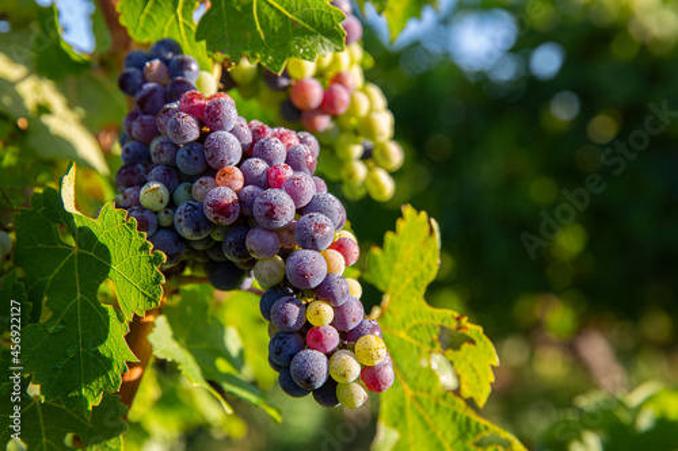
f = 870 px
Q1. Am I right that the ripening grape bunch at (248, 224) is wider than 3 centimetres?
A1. Yep

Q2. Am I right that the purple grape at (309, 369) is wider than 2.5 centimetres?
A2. Nope

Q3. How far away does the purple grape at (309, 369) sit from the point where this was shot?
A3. 30.0 centimetres

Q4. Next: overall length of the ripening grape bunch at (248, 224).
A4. 15.2 centimetres

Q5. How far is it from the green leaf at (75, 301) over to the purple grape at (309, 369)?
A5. 9.1 centimetres

